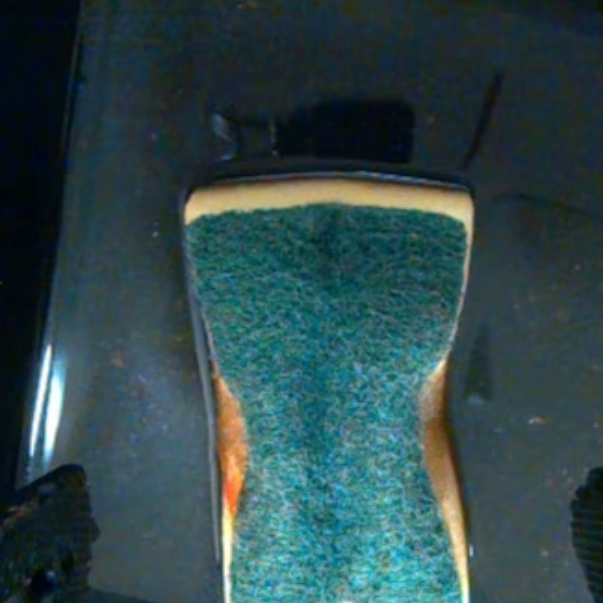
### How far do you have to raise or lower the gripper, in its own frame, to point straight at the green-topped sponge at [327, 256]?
2.9 cm up.

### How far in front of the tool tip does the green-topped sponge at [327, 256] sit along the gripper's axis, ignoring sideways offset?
2.9 cm forward.

